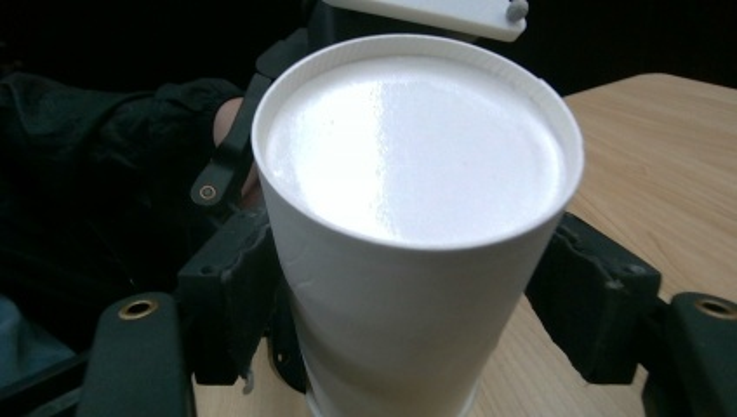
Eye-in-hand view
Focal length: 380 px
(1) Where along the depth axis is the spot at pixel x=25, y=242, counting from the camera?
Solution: It's about 11.7 inches away.
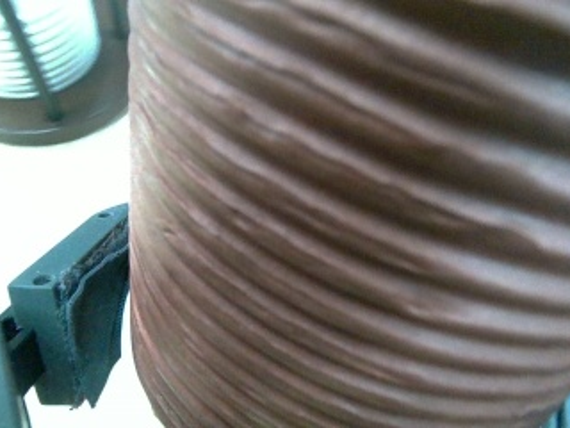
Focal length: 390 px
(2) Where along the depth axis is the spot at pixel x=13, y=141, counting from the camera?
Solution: It's about 7.4 inches away.
